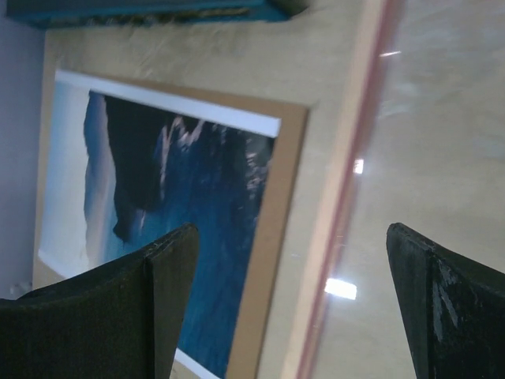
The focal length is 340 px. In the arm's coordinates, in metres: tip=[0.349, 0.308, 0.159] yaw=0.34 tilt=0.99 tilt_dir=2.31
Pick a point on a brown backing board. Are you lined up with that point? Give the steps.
Brown backing board: pixel (290, 112)
Where the gripper would land if lowered vertically: (386, 210)
Error right in the picture: about -0.085 m
Error up in the picture: about 0.087 m
Picture right, in the arm's axes = (cos(yaw), sin(yaw)) = (cos(0.34), sin(0.34)) = (0.943, 0.333)
Picture up, in the arm's axes = (-sin(yaw), cos(yaw)) = (-0.333, 0.943)
Move = error right * picture right + error up * picture up = -0.085 * (0.943, 0.333) + 0.087 * (-0.333, 0.943) = (-0.109, 0.054) m
New position = tip + move = (0.349, 0.308) + (-0.109, 0.054) = (0.240, 0.362) m
Length of the move = sqrt((-0.109)^2 + 0.054^2) = 0.122 m
Lined up (within 0.02 m)? 0.122 >= 0.02, so no
